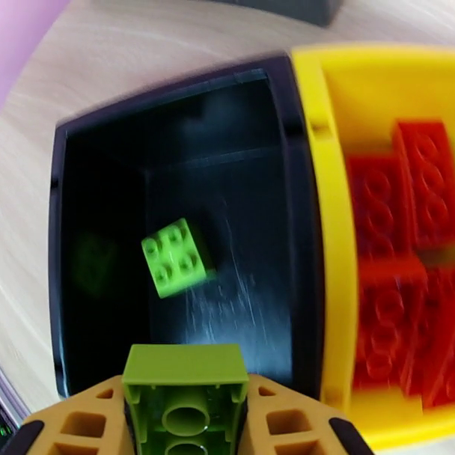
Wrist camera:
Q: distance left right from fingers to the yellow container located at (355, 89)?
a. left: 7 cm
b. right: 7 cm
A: b. right: 7 cm
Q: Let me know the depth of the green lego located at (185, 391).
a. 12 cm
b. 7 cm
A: b. 7 cm
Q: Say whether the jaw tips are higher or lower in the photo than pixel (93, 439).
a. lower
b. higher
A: b. higher
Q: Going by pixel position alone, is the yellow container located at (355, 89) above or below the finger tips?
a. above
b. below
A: a. above
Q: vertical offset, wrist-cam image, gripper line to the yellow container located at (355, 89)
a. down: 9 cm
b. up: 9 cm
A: b. up: 9 cm
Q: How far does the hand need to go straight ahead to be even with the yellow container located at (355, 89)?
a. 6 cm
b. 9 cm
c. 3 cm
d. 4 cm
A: a. 6 cm
